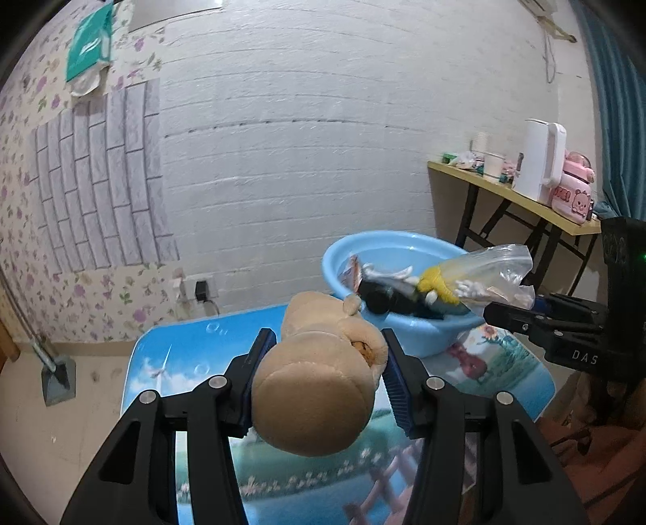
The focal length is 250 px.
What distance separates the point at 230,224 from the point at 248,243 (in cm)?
8.8

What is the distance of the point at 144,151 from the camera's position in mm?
513

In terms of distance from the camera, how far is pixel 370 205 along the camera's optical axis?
82.5 centimetres

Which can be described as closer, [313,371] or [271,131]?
[313,371]

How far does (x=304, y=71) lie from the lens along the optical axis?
1.751ft

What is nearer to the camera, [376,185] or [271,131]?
[271,131]

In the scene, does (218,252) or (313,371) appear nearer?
(313,371)

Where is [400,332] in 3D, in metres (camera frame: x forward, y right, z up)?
(0.253, 0.083, -0.067)

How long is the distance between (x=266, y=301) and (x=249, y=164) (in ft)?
1.638

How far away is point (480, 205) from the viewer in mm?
855

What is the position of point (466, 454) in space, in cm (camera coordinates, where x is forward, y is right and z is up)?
(17.4, 15.0, -19.5)

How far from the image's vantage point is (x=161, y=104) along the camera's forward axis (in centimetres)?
46.0

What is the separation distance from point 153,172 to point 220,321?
0.537 meters

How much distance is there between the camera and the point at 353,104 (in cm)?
62.4

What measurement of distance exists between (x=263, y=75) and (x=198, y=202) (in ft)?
1.369

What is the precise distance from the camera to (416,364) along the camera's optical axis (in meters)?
0.087

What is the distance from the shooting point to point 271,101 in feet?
1.848

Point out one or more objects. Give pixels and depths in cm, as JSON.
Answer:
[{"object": "side table", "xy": [516, 202], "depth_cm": 47.7}, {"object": "soft plush", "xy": [319, 388], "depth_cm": 6.8}, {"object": "basin", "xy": [422, 334], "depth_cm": 22.1}]
